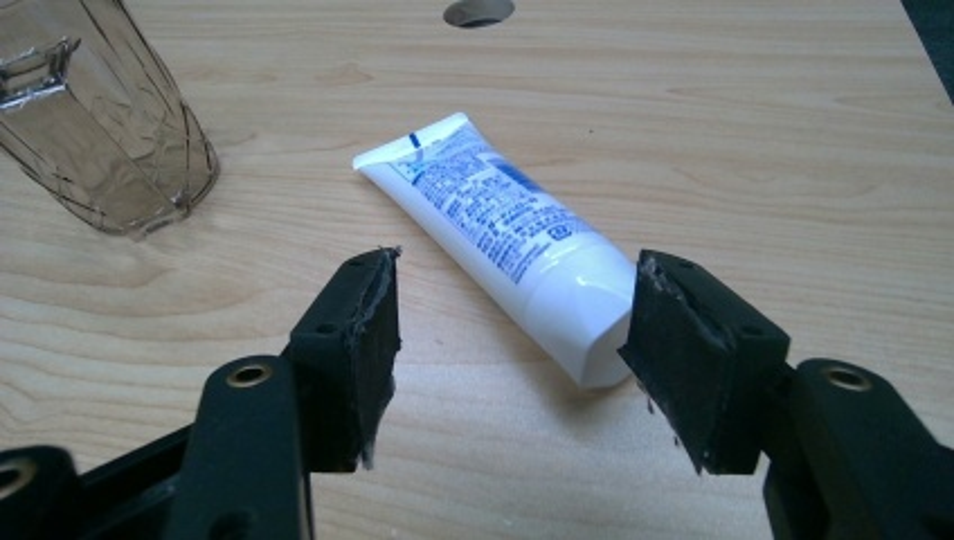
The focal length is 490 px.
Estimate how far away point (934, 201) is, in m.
0.190
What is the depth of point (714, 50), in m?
0.270
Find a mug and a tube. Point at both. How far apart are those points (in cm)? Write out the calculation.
Mug: at (102, 124), depth ≈ 17.5 cm
Tube: at (493, 230), depth ≈ 16.1 cm
Difference in the image plane ≈ 14.6 cm
Depth difference = 17.5 - 16.1 = 1.4 cm
Straight-line distance = sqrt(difference in the image plane^2 + depth difference^2) = sqrt(14.6^2 + 1.4^2) = 14.7 cm
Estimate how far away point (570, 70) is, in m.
0.276
